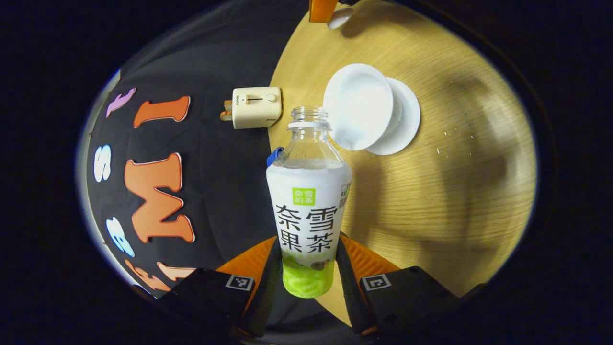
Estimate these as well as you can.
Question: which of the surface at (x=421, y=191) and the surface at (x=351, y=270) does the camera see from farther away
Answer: the surface at (x=421, y=191)

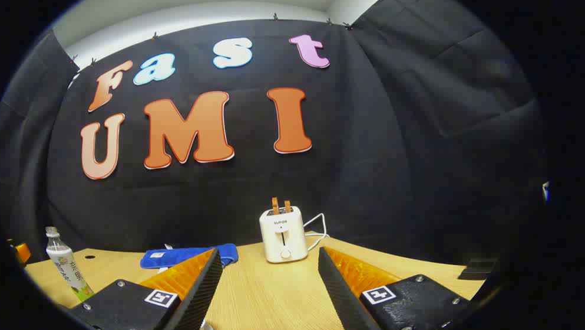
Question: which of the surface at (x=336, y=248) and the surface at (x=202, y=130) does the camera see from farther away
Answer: the surface at (x=202, y=130)

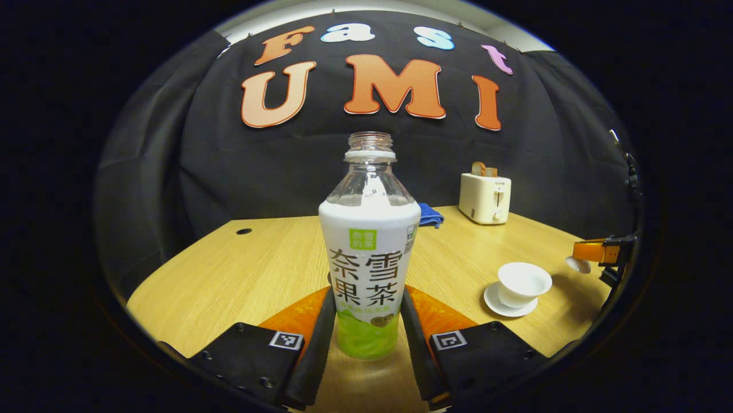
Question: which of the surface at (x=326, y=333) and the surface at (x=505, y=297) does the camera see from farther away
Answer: the surface at (x=505, y=297)

